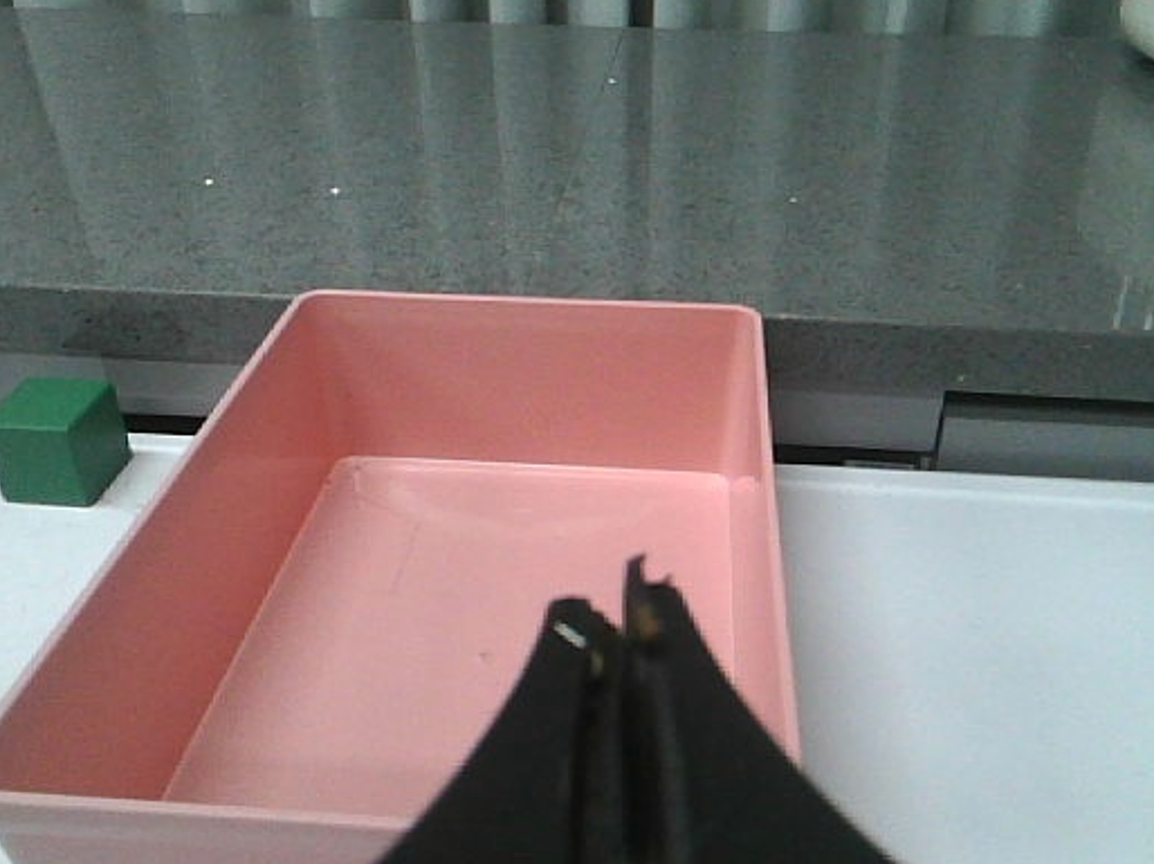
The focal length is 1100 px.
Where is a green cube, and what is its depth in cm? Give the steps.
Position in the image: (57, 445)
Opposite edges: (55, 378), (55, 503)
Size in pixels = 503 - 378 = 125 px
Real size ≈ 6.7 cm
Distance = focal length · real size / size in pixels = 1100 · 6.7 / 125 = 59.0 cm
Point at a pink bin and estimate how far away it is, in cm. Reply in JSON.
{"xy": [286, 658], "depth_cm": 48.6}
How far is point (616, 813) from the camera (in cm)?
9.6
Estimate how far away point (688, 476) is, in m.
0.604
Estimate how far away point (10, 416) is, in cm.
57.5
